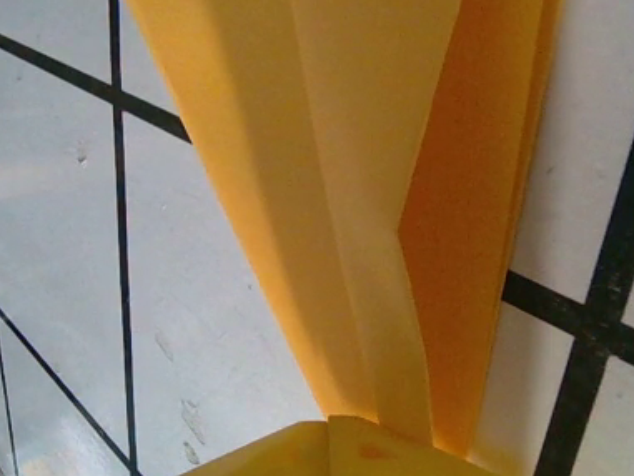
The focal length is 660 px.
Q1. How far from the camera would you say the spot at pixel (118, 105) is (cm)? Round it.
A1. Relative to the camera, the spot at pixel (118, 105) sits at a depth of 13 cm.

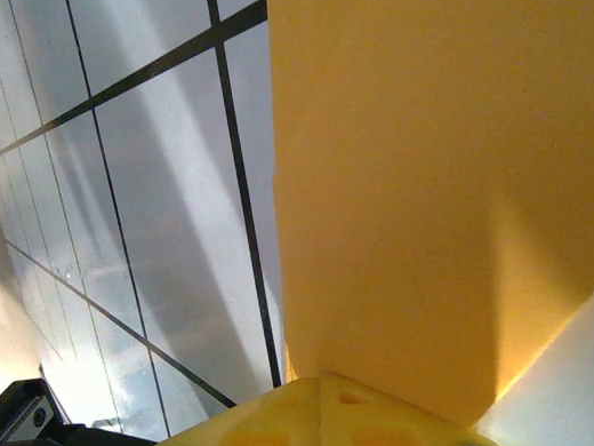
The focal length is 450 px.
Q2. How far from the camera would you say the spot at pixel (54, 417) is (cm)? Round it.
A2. Relative to the camera, the spot at pixel (54, 417) sits at a depth of 16 cm.

